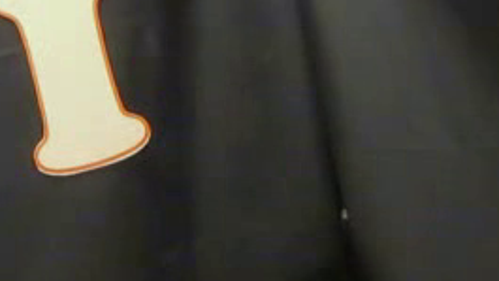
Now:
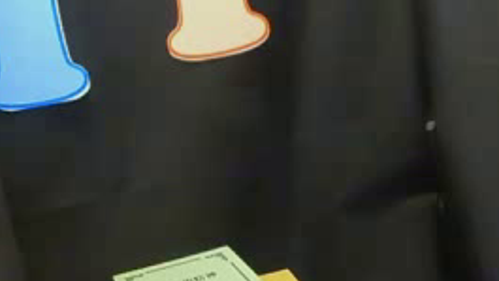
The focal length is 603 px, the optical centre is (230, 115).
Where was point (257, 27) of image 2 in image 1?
[134, 130]
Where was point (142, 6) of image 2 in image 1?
[0, 117]
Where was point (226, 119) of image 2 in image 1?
[114, 232]
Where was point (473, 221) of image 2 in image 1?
out of view
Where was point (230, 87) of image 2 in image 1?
[114, 196]
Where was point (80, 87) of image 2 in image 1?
out of view
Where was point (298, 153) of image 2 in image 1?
[200, 257]
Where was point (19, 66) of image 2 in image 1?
out of view
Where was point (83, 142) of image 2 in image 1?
out of view
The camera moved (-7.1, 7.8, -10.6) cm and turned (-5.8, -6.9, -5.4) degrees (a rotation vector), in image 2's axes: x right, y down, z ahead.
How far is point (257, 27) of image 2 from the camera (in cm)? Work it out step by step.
Same point in image 1: (134, 130)
Lens distortion: too large to triangulate
Depth ≈ 94.7 cm
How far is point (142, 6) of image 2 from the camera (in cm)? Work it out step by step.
Same point in image 1: (0, 117)
Lens distortion: too large to triangulate
Depth ≈ 88.9 cm
